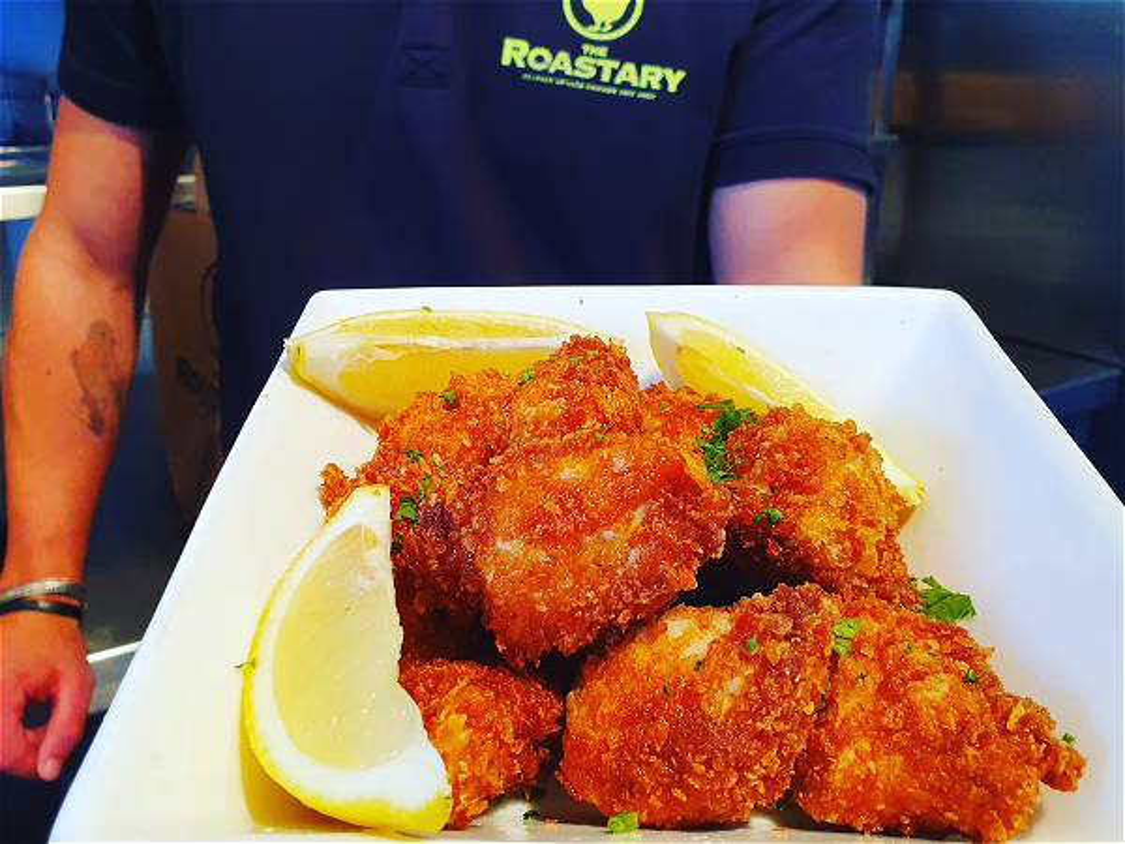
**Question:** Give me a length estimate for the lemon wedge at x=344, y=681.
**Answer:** 2.6 inches.

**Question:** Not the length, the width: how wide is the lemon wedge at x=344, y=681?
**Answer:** 1.3 inches.

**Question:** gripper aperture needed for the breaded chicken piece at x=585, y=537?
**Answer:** 2.3 inches.

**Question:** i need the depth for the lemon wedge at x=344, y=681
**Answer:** 9.7 inches.

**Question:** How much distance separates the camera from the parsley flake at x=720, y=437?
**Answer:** 13.0 inches.

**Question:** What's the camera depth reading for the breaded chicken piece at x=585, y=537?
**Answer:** 10.5 inches.

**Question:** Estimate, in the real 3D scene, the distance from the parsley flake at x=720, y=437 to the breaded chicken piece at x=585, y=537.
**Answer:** 3.1 inches.

